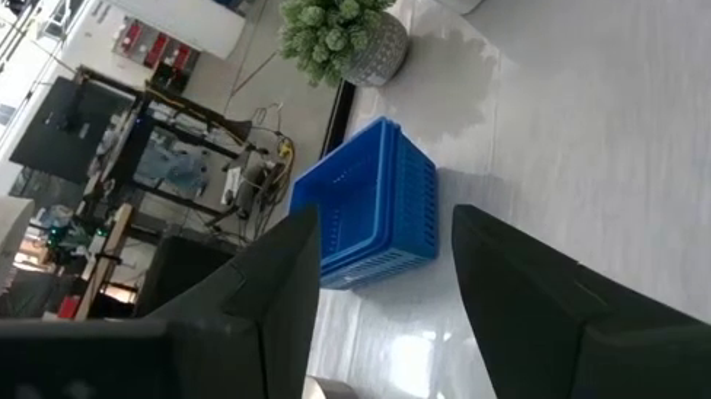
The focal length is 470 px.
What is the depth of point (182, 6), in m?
4.91
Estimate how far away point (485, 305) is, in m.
0.09
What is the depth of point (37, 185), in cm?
309.3
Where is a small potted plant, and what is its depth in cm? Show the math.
Pixel: (343, 37)
Edges: (284, 21), (398, 21)
Apparent size = 398 - 284 = 114 px
Actual size: about 12.8 cm
Distance from the camera = focal length * actual size / apparent size = 470 * 12.8 / 114 = 52.8 cm
